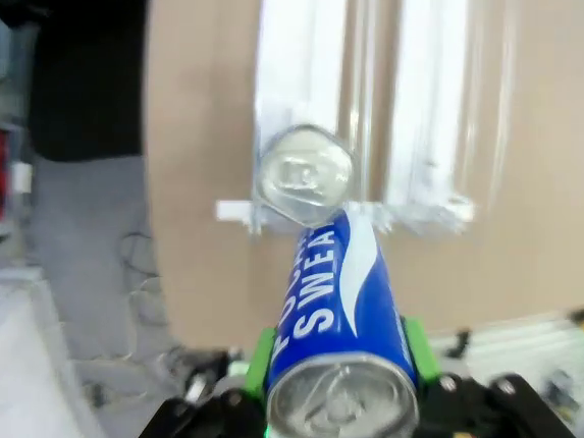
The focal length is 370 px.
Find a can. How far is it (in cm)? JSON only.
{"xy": [340, 375], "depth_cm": 10.6}
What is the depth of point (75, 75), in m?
0.623
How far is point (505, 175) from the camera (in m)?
0.363
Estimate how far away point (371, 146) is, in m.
0.324
